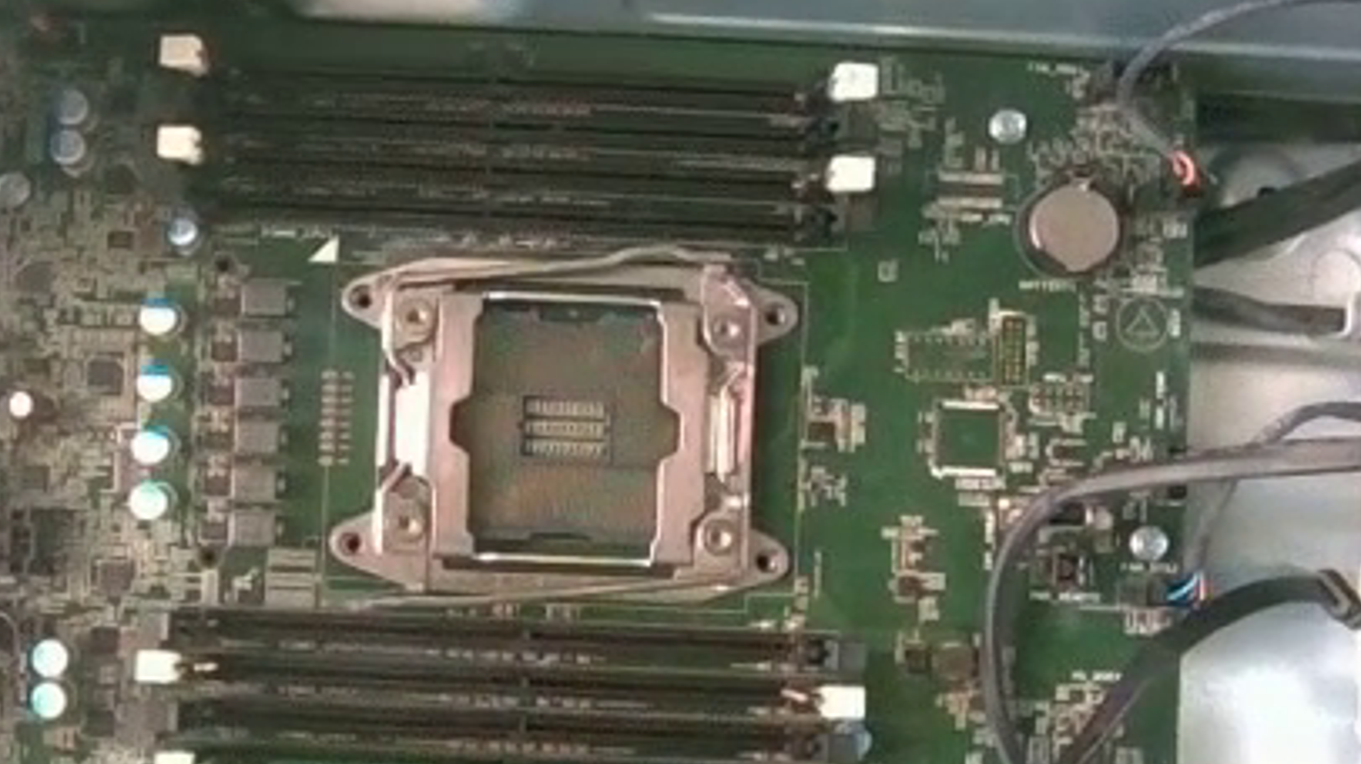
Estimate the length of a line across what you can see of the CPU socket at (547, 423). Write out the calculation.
Real size ≈ 8.5 cm
Endpoints: (380, 419), (752, 429)
Apparent size = √((752 - 380)² + (429 - 419)²) = 372 px
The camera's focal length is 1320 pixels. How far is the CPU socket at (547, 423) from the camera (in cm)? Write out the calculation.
Distance = focal length × real size / apparent size = 1320 × 8.5 / 372 = 30.2 cm
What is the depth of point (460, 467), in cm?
29.8
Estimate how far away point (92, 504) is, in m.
0.306
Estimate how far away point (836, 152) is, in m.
0.295
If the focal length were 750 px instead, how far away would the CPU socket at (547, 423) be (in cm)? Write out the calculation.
Distance = focal length × real size / apparent size = 750 × 8.5 / 372 = 17.1 cm
